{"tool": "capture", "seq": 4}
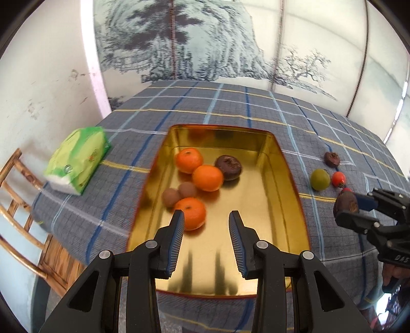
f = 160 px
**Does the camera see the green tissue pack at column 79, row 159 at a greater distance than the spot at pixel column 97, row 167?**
nope

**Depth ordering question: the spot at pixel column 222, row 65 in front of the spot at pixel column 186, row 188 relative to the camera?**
nope

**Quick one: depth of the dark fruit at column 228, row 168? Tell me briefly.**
Estimated at 22.5 centimetres.

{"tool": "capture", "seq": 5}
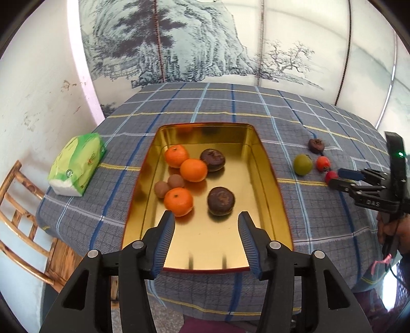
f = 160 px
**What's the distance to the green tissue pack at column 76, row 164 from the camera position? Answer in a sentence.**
I'd estimate 22.0 centimetres.

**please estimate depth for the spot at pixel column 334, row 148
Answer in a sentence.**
It's 29.0 centimetres away.

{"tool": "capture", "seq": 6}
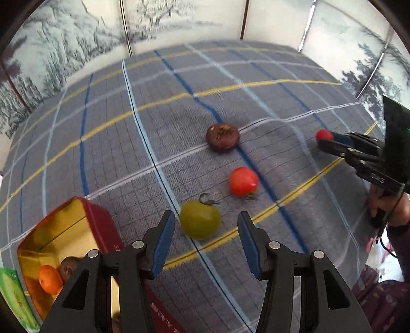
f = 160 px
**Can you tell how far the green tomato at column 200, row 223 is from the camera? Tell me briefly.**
Somewhere near 13.0 centimetres.

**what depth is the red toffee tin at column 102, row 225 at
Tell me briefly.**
Depth: 12.2 centimetres.

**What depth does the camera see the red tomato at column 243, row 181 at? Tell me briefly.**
Close to 15.5 centimetres.

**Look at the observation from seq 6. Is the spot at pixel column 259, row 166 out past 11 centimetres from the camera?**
yep

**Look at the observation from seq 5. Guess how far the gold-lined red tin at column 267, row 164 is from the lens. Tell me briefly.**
21.6 centimetres, roughly.

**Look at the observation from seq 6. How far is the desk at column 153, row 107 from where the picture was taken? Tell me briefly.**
Estimated at 22.2 centimetres.

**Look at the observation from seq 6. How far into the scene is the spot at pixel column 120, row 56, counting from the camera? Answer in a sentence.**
Its depth is about 40.8 centimetres.

